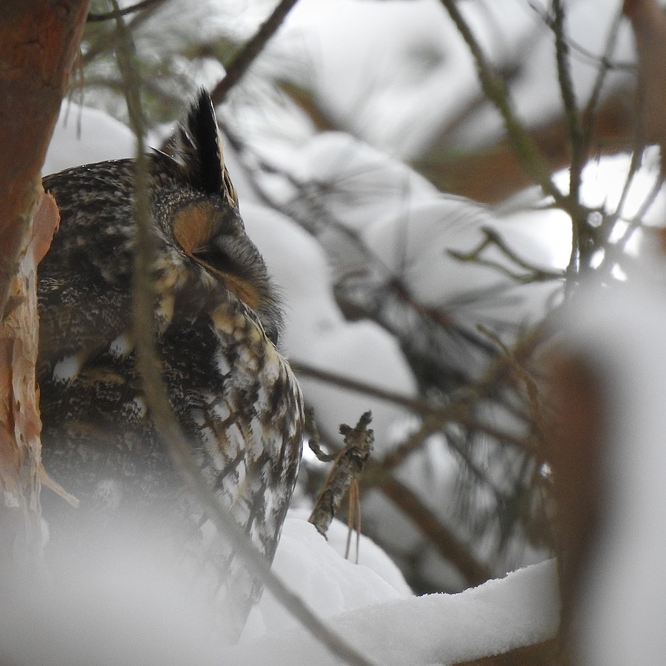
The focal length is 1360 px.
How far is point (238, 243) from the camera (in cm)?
65.3
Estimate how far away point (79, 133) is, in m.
0.711
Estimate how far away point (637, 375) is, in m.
0.328
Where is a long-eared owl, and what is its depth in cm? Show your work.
Location: (189, 347)
Edge pixels: (148, 155), (238, 622)
Size in the image = √((238 - 148)² + (622 - 155)²) = 476 px
True size ≈ 20.0 cm
Distance = focal length · true size / size in the image = 1360 · 20.0 / 476 = 57.1 cm
